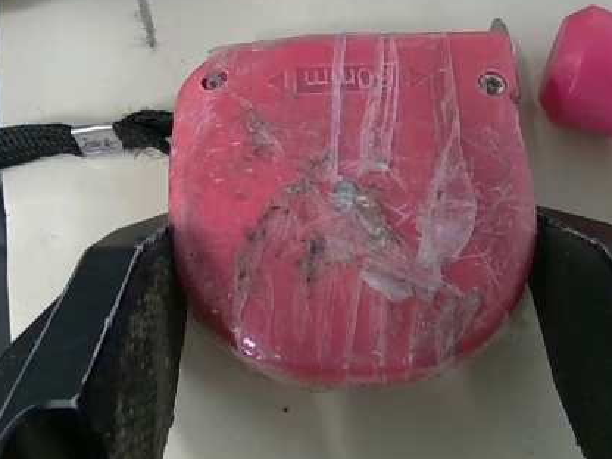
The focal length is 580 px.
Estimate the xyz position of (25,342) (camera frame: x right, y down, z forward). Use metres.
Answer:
(-0.031, 0.012, 0.063)

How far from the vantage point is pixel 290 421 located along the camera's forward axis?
0.090m

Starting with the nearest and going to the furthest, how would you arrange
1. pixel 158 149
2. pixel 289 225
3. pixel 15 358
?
pixel 15 358 → pixel 289 225 → pixel 158 149

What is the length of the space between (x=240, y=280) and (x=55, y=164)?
0.154 feet

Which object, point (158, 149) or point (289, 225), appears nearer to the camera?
point (289, 225)

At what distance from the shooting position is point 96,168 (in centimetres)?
10.3

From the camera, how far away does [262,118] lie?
0.092 meters

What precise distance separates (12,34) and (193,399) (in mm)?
81

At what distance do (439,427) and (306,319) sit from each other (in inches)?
1.10

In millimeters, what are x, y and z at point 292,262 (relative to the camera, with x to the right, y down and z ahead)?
(-2, 5, 84)

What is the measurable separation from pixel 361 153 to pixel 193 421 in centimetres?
4.9

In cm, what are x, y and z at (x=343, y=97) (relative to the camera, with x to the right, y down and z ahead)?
(0.6, -2.1, 9.1)

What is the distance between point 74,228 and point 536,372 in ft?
0.264

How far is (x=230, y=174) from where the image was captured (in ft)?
0.292

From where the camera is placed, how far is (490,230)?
0.085 m

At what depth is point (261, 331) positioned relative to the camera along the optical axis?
8.2 centimetres

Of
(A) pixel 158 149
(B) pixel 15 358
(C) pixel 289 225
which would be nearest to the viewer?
(B) pixel 15 358

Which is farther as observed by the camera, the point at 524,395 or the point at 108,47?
the point at 108,47

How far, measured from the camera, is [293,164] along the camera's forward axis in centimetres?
8.8

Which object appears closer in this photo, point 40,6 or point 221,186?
point 221,186

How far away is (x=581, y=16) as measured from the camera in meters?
0.102

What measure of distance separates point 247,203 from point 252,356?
0.073 ft

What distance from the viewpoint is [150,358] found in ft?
0.253
